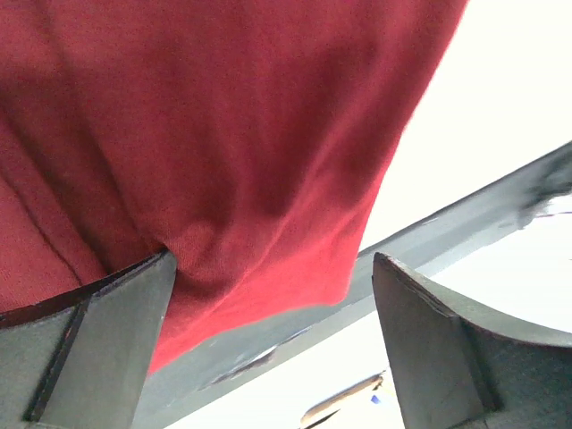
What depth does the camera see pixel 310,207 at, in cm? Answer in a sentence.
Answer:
The estimated depth of pixel 310,207 from the camera is 16.5 centimeters.
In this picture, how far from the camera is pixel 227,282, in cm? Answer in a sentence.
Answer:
Measured from the camera, pixel 227,282 is 15.7 centimeters away.
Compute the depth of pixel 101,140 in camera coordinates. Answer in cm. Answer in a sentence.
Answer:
Seen from the camera, pixel 101,140 lies at a depth of 10.6 centimeters.
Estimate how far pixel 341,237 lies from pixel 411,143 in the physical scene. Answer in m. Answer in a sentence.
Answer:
The actual distance between pixel 411,143 and pixel 341,237 is close to 0.060 meters.
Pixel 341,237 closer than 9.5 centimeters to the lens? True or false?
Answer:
False
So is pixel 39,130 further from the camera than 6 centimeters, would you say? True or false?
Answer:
True
